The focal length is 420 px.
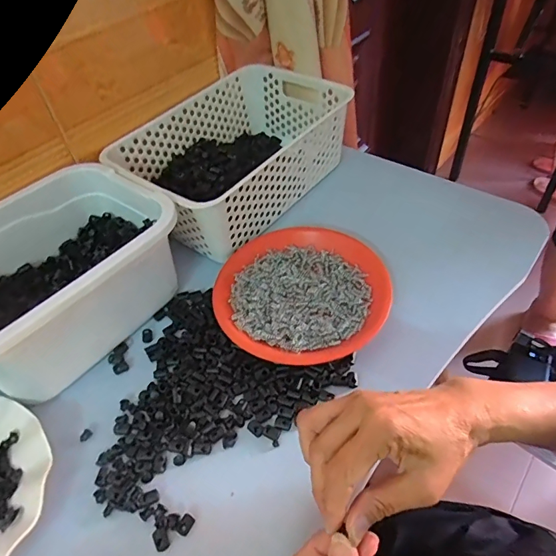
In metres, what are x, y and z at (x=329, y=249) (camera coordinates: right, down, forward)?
(0.064, -0.035, 0.527)

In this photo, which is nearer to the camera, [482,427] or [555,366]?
[482,427]

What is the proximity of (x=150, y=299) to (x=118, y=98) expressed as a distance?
26.6 cm

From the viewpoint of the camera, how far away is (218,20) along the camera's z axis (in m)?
0.58

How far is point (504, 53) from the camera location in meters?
1.34

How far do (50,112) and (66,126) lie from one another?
0.02 meters

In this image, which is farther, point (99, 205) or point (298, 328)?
point (99, 205)

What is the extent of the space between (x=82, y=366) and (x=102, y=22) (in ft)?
1.25

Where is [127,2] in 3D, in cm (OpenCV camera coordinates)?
(-17.2, -31.5, 48.5)

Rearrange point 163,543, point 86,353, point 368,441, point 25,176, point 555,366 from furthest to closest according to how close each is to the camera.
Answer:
point 555,366
point 25,176
point 86,353
point 163,543
point 368,441

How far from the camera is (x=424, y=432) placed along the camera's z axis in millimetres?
277

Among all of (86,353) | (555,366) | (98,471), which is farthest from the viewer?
(555,366)

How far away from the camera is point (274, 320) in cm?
46.6

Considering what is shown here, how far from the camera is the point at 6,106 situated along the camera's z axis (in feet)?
1.48

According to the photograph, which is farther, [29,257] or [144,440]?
[29,257]

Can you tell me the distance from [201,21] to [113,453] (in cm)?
54.1

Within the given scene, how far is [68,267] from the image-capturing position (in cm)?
51.3

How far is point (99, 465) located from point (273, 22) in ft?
1.98

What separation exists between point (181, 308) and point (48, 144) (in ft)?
0.80

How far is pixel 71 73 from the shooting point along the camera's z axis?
47.4cm

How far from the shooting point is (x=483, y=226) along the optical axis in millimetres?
582

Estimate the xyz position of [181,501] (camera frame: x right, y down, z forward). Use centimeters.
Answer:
(-8.1, 18.8, 35.7)

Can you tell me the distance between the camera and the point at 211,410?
407mm
